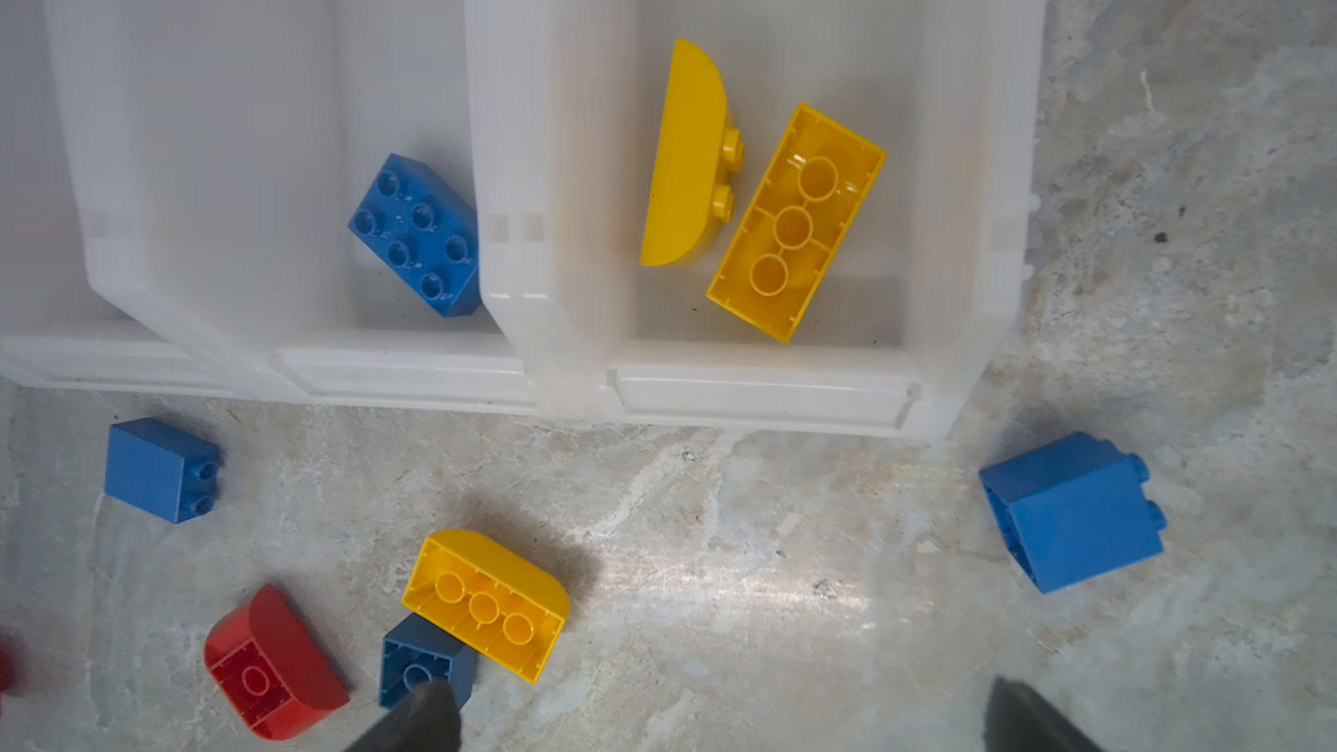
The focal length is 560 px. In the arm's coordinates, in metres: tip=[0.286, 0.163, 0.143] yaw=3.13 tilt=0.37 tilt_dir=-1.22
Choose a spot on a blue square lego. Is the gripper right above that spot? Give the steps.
Blue square lego: pixel (163, 467)
Where the gripper would land: (783, 485)
Error right in the image ~ -0.269 m
Error up in the image ~ -0.001 m
Image right, in the arm's axes = (cos(yaw), sin(yaw)) = (cos(3.13), sin(3.13)) = (-1.000, 0.012)
Image up, in the arm's axes = (-sin(yaw), cos(yaw)) = (-0.012, -1.000)
Move = error right * image right + error up * image up = -0.269 * (-1.000, 0.012) + (-0.001) * (-0.012, -1.000) = (0.269, -0.002) m
Goal = tip + move = (0.286, 0.163) + (0.269, -0.002) = (0.555, 0.161) m
Distance to move = sqrt(0.269**2 + (-0.002)**2) = 0.269 m
Lined up (within 0.02 m)? 0.269 >= 0.02, so no
